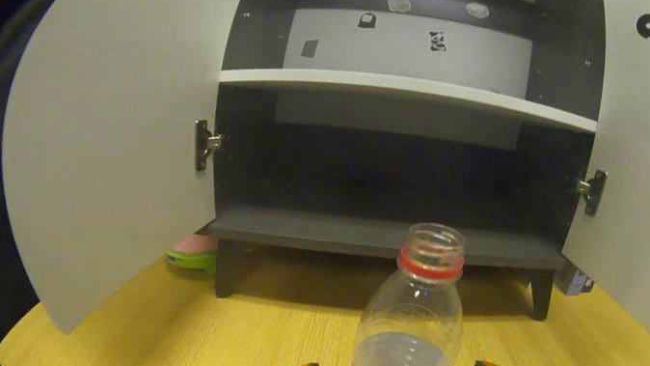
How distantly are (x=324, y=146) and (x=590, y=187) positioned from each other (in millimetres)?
448

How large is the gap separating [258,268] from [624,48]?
61.1 cm

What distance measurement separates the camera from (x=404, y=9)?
51.7 cm

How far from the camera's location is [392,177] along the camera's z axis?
56.8 centimetres

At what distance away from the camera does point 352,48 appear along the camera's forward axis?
1.834ft

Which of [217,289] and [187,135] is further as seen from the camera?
[217,289]

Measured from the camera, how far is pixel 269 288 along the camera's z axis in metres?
0.415

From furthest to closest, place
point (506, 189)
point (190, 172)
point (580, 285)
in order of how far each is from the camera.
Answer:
point (506, 189), point (580, 285), point (190, 172)

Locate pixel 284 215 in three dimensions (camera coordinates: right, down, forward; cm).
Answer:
(-5.2, 4.5, 38.2)

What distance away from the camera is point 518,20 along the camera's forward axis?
470 mm

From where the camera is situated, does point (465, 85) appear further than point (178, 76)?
Yes

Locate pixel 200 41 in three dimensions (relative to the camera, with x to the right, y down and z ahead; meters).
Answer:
(-0.137, -0.166, 0.269)

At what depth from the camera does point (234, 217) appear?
368 mm

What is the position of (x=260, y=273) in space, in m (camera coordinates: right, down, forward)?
(-0.104, 0.153, 0.450)

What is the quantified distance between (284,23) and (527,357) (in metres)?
0.733

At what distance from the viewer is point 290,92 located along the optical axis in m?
0.569

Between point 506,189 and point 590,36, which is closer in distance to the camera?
point 590,36

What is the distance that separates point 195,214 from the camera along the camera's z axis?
1.036ft

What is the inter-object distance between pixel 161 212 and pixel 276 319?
206 millimetres

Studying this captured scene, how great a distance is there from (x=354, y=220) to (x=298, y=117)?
289 mm

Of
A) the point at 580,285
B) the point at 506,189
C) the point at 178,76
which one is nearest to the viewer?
the point at 178,76

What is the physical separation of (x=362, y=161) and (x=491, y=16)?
44.1 centimetres

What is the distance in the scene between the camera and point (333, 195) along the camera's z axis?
47.2 cm
